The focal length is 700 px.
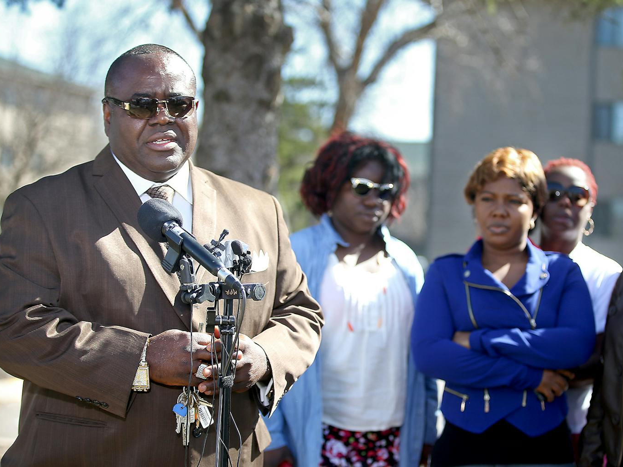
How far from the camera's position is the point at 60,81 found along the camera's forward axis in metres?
19.4

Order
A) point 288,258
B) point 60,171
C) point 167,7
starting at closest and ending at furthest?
point 288,258 < point 167,7 < point 60,171

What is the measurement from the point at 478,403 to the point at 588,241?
803 inches

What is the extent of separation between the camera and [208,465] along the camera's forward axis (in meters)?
2.72

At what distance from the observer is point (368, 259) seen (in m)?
4.26

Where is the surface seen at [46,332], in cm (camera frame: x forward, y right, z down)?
(241, -92, 34)

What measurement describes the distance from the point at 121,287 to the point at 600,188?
2272 cm

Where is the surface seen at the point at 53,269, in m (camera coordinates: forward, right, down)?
(2.56, -0.95, 0.13)

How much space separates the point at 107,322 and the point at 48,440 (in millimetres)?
470

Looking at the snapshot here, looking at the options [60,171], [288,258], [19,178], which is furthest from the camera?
[60,171]

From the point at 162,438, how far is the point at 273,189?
3912mm

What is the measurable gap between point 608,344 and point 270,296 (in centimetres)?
181

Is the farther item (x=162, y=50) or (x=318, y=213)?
(x=318, y=213)

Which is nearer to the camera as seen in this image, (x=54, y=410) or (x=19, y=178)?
(x=54, y=410)

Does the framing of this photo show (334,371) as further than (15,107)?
No

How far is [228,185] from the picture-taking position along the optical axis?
10.5 ft

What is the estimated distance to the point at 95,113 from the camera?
894 inches

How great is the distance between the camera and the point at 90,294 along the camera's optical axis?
8.45 ft

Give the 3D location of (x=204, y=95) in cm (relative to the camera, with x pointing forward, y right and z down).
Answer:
(618, -96, -123)

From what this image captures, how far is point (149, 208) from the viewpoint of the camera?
7.74ft

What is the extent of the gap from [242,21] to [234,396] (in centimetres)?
382

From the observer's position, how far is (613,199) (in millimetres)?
22845

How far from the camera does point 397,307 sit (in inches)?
160
